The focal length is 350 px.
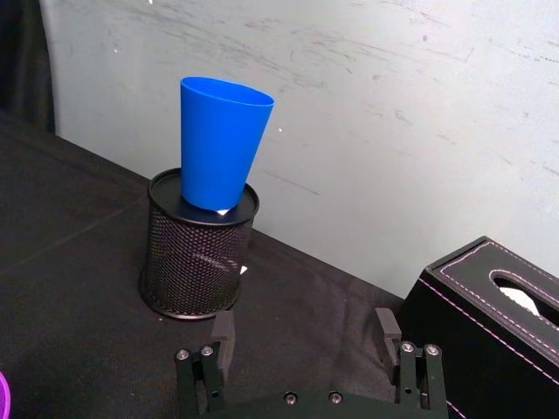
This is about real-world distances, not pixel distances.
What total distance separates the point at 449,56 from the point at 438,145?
127 mm

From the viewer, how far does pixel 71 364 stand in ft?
0.737

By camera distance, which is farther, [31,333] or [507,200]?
[507,200]

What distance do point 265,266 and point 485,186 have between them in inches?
15.03

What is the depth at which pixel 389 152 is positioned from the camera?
56.4 centimetres

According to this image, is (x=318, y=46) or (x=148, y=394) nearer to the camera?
(x=148, y=394)

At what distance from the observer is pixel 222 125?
0.208 metres

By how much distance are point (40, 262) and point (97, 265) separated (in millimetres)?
44

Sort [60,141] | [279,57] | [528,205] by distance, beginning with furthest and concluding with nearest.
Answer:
[279,57] > [528,205] > [60,141]

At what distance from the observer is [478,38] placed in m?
0.460

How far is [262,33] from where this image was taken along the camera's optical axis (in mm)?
577

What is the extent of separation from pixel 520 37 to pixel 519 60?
27 mm

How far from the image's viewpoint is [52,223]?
33.2 centimetres

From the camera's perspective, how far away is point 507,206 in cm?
52.1

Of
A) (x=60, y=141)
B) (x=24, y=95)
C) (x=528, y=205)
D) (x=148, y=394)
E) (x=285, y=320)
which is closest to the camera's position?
(x=148, y=394)

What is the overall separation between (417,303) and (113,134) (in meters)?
0.775

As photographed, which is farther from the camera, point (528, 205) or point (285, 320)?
point (528, 205)

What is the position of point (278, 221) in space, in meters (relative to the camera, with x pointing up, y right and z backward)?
(-0.023, -0.001, -0.705)

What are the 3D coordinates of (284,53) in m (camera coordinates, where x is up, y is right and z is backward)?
(0.263, 0.009, -0.574)

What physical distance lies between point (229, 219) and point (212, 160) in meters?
0.044

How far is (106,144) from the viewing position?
824 millimetres

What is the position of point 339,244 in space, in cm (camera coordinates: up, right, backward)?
(-6.8, 11.8, -67.0)

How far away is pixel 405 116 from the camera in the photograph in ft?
1.751
